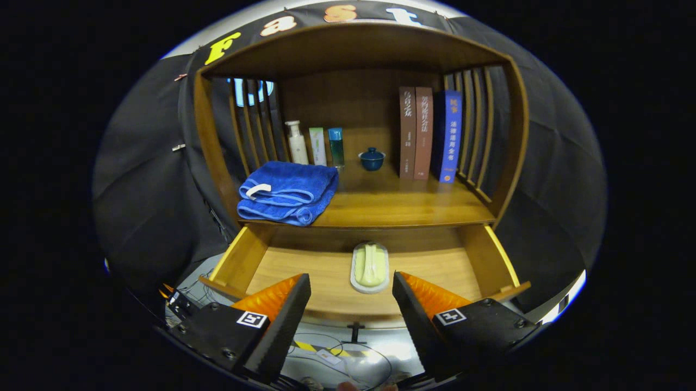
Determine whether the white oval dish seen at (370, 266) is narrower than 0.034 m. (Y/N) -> N.
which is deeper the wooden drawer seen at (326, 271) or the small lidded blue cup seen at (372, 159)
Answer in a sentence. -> From the camera's viewpoint, the farther of the wooden drawer seen at (326, 271) and the small lidded blue cup seen at (372, 159) is the small lidded blue cup.
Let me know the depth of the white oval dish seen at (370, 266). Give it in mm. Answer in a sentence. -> Seen from the camera, the white oval dish seen at (370, 266) lies at a depth of 316 mm.
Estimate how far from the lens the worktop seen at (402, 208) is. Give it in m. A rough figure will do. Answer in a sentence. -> The worktop seen at (402, 208) sits 0.32 m from the camera.
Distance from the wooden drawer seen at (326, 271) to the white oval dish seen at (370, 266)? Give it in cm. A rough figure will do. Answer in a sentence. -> In the real scene, the white oval dish seen at (370, 266) and the wooden drawer seen at (326, 271) are separated by 9 cm, point to point.
